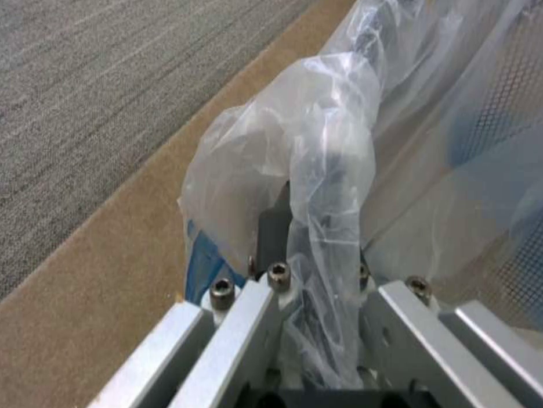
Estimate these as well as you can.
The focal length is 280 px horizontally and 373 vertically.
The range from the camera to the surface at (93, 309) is 39.6 centimeters.
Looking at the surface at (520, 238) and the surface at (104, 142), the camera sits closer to the surface at (520, 238).
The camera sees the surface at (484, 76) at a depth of 17.3 centimeters.
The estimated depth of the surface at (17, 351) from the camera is 35.5 centimeters.
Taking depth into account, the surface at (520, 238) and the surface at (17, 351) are 53.0 centimeters apart.
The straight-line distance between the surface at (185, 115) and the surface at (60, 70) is 23.2 centimeters.
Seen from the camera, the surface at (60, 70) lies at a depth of 52.6 centimeters.
